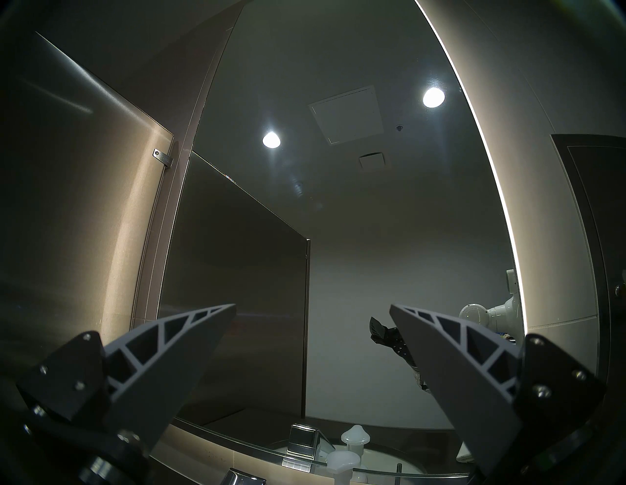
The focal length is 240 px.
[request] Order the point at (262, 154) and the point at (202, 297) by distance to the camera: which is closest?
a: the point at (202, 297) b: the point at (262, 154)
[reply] a: the point at (202, 297)
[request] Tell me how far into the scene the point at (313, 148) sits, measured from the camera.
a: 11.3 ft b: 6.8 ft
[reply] b: 6.8 ft
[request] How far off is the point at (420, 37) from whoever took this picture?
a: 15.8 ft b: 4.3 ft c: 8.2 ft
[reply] b: 4.3 ft
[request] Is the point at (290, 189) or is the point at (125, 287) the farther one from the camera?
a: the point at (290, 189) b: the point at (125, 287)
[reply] a: the point at (290, 189)
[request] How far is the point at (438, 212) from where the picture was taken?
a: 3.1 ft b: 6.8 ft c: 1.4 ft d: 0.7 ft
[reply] b: 6.8 ft
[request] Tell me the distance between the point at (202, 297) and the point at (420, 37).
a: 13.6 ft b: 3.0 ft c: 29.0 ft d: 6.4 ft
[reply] d: 6.4 ft
